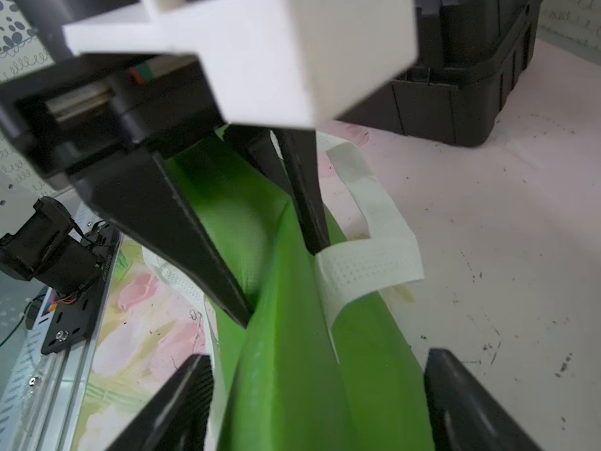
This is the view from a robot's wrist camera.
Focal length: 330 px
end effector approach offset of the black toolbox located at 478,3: 9.9 inches
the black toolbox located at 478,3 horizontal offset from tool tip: Right 5.4 inches
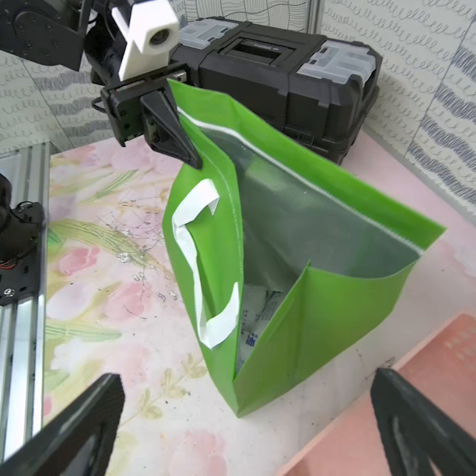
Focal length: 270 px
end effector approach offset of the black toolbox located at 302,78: 16.2 inches
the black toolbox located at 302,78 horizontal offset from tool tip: Right 3.4 inches
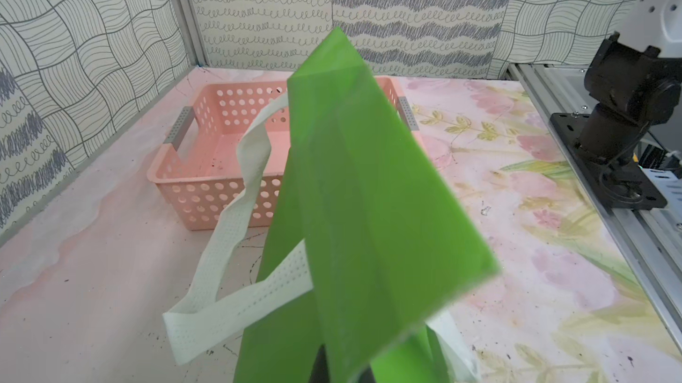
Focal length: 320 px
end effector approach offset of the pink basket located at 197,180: 8.7 inches
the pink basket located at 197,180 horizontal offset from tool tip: Left 5.6 inches
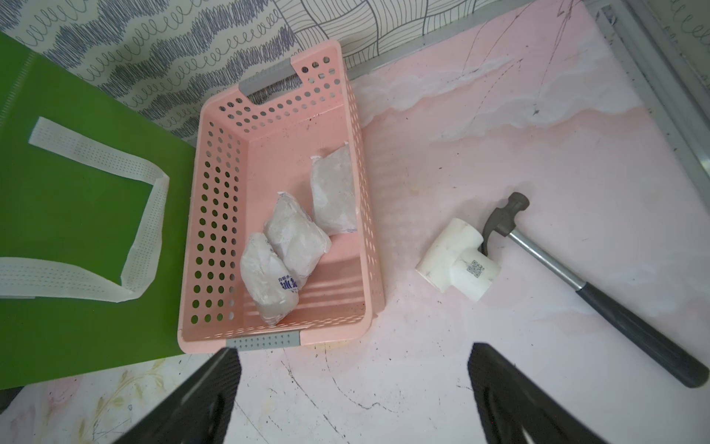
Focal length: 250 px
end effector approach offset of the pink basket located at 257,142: 13.9 inches
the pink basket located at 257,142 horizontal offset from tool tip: Left 6.2 inches
